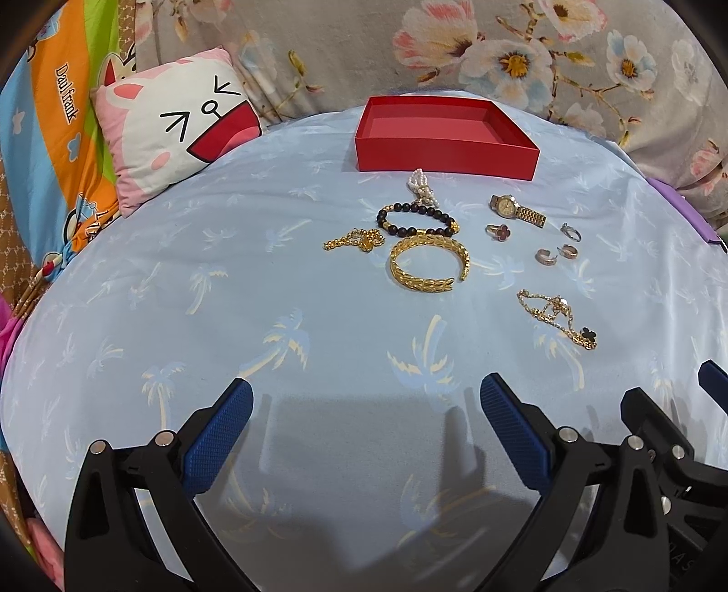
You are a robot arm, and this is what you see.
### The gold watch seen at (517, 209) to the empty red box seen at (445, 152), how far (inches)?
Approx. 4.8 in

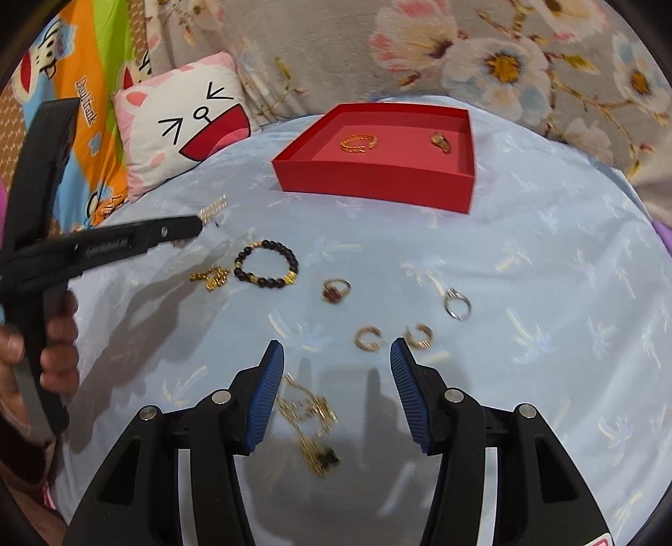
### The surface at (375, 383) to the surface at (174, 397), how far (inches)?
Approx. 5.6 in

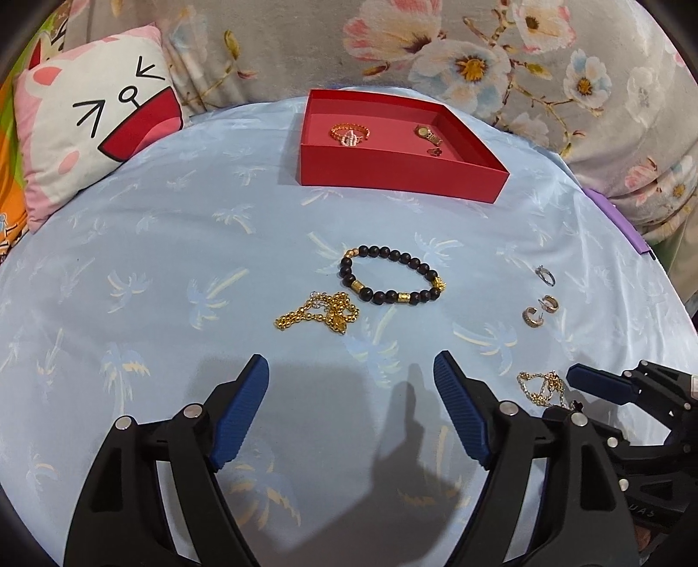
### The surface at (344, 117) to the square red tray seen at (393, 175), how far (inches)?
Approx. 9.0 in

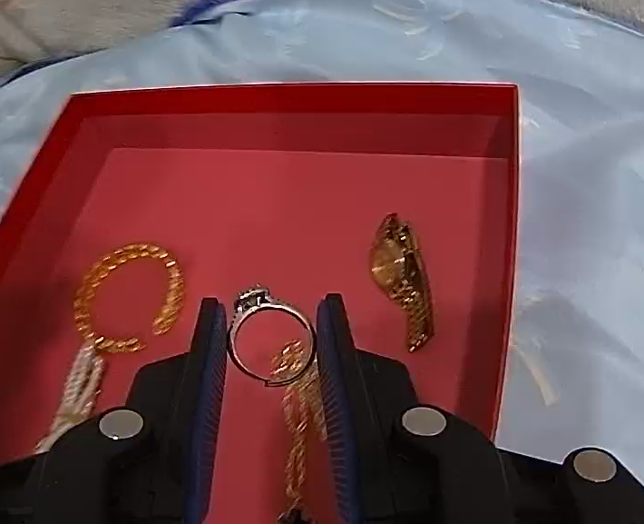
### The shallow red cardboard tray seen at (289, 100) to the small stone seen at (268, 329), how far (inches)?
Approx. 4.2 in

